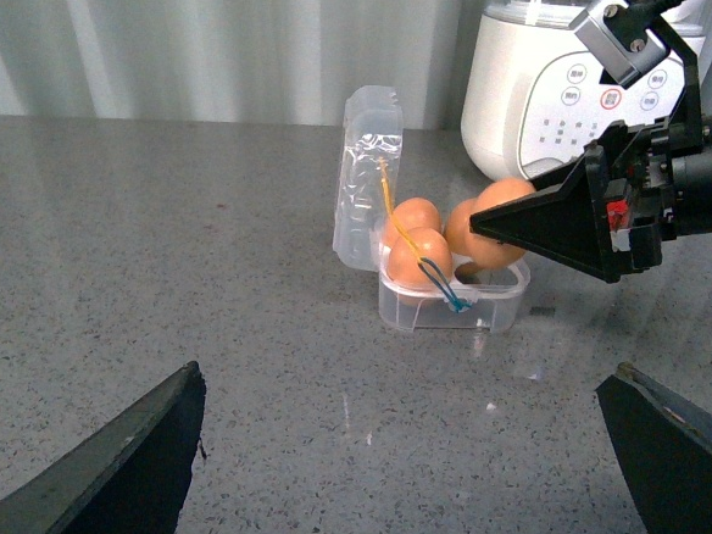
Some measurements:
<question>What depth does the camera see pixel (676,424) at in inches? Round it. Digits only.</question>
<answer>3</answer>
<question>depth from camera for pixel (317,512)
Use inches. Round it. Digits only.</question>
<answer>8</answer>
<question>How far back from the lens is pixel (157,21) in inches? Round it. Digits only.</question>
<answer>26</answer>
